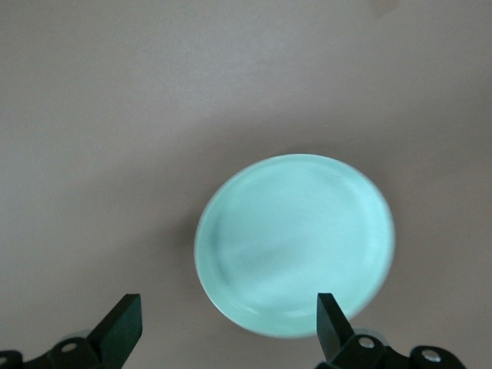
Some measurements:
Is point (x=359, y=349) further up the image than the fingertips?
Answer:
No.
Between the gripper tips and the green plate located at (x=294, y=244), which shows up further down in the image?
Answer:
The gripper tips.
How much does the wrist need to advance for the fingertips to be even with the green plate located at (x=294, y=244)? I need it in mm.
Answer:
Approx. 137 millimetres.
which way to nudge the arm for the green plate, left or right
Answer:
Right.
